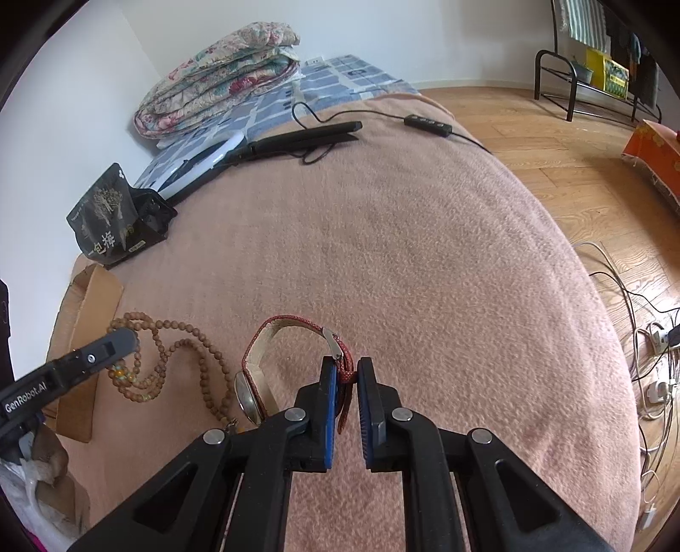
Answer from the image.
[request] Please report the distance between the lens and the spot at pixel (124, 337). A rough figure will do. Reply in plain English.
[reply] Looks like 0.12 m.
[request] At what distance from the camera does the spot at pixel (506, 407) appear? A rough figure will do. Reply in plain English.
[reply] That's 0.12 m.
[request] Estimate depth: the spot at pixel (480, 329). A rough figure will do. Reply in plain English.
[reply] Depth: 0.15 m.
